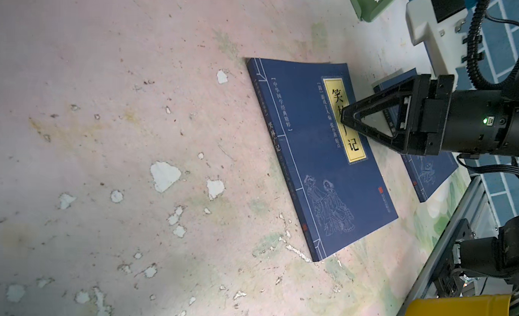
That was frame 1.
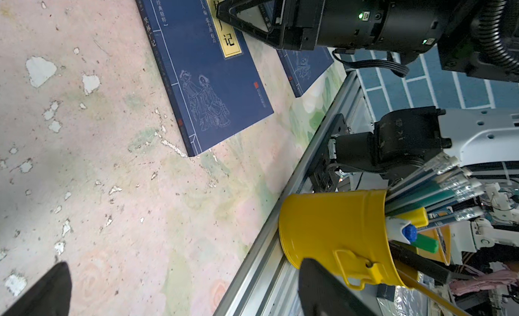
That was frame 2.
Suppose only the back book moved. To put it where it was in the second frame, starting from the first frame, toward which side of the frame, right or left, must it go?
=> left
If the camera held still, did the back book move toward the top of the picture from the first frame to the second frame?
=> yes
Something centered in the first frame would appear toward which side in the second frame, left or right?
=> left
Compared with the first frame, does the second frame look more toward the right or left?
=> right
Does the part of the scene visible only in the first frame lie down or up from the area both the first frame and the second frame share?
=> up
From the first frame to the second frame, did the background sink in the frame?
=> no
